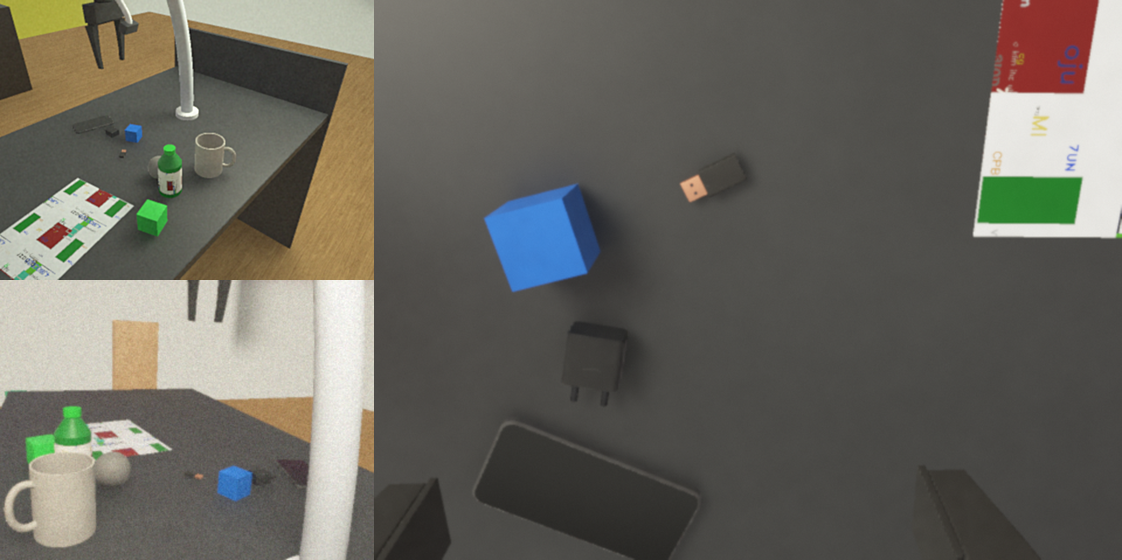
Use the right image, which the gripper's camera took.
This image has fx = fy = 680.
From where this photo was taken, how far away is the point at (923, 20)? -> The depth is 378 mm.
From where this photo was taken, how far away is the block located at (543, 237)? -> The depth is 366 mm.
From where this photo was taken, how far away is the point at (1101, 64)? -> The depth is 389 mm.
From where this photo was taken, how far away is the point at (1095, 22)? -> The depth is 382 mm.
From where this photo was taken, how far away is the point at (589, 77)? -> The depth is 382 mm.
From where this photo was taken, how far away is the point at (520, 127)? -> The depth is 389 mm.
